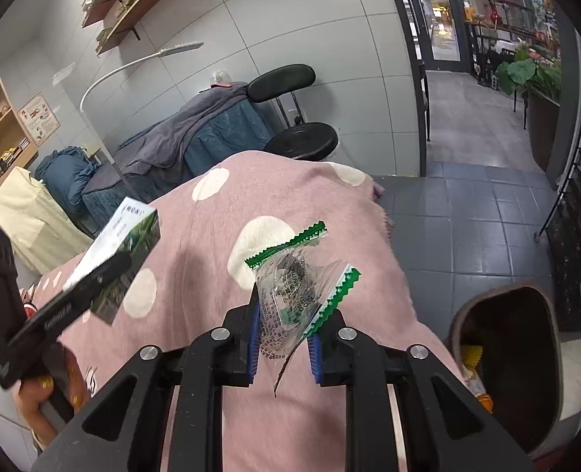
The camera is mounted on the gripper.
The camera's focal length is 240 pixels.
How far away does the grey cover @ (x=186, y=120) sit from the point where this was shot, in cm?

About 74.4 centimeters from the camera.

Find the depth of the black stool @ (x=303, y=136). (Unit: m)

Looks like 0.897 meters.

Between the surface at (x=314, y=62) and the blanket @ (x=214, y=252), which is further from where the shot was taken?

That's the surface at (x=314, y=62).

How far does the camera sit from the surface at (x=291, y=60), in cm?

Around 87.8 centimeters.

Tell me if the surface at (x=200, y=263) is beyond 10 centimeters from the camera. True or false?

True.

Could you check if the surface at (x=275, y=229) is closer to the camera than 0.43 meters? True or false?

True.

